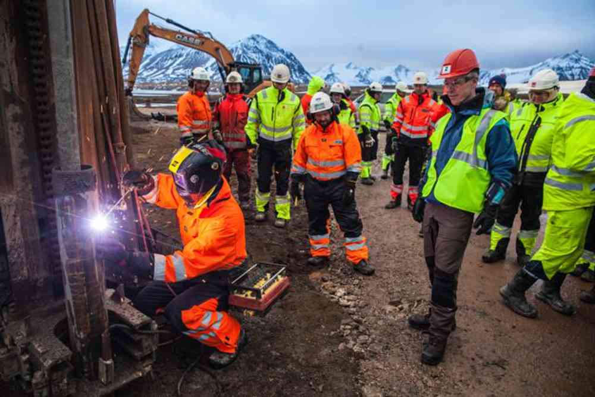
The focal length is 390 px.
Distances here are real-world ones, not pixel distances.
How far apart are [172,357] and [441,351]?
2.30 metres

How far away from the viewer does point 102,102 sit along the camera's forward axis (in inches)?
111

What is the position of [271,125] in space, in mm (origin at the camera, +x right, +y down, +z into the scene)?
(-429, -1186, 6324)

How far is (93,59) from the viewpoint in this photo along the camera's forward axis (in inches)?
106

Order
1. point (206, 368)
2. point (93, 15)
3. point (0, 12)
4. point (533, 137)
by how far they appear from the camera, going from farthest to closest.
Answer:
1. point (533, 137)
2. point (206, 368)
3. point (93, 15)
4. point (0, 12)

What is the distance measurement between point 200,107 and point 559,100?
550 cm

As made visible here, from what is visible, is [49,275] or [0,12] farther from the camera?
[49,275]

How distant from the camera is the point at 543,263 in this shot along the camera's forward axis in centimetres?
392

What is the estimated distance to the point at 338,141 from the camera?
4.84 m

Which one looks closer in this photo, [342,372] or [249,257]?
[342,372]

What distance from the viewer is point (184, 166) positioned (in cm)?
291

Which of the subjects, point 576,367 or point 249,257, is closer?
point 576,367

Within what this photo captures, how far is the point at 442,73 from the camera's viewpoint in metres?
3.12

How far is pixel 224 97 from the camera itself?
7520 millimetres

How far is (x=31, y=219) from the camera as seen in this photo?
2586 millimetres

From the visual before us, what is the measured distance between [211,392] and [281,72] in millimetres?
4890

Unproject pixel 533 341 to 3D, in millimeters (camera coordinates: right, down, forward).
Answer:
(2253, 1370, 3727)

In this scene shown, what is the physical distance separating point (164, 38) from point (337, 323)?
536 inches

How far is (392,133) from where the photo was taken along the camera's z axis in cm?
826

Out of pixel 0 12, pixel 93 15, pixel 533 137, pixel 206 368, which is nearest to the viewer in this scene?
pixel 0 12

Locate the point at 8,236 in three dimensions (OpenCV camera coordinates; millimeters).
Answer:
(-1858, 244, 2504)

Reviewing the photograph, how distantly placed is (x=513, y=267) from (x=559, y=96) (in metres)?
2.25

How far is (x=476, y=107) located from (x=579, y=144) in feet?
4.30
